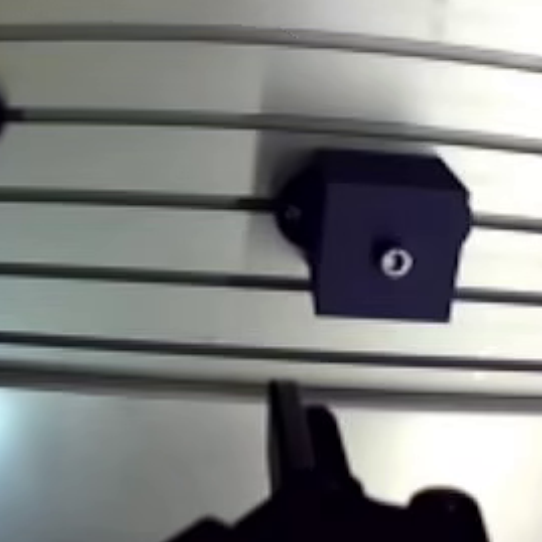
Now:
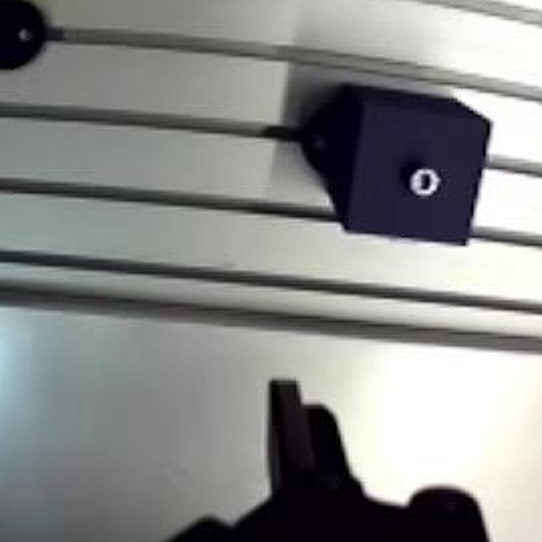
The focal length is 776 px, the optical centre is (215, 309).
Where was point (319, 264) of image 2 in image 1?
[304, 335]
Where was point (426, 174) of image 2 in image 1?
[397, 254]
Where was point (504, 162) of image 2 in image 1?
[495, 219]
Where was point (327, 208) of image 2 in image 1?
[306, 280]
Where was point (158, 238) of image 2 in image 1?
[136, 316]
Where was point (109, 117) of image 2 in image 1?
[78, 196]
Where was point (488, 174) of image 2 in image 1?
[477, 234]
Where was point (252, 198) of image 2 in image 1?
[229, 271]
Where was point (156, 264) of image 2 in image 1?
[137, 340]
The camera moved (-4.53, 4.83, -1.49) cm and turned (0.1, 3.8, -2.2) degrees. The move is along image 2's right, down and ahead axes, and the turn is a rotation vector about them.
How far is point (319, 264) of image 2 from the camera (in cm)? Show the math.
Match in image 1: (304, 335)
Lens distortion: small
Corrected for the turn = (304, 335) rotated by (-0.1, -3.8, 2.2) degrees = (251, 339)
Disparity in y = 339 - 264 = 75 px
Pixels from centre = 339 - 309 = 30 px
Depth = (focal length * move down - pixels from centre * move ahead) / disparity = (776 * 4.83 - 30 * (-1.49)) / 75 = (3748.08 - (-44.7)) / 75 = 3792.78 / 75 = 50.6 cm
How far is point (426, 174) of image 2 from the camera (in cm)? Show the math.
Match in image 1: (397, 254)
Lens distortion: too large to triangulate
Estimated depth ~ 40.6 cm
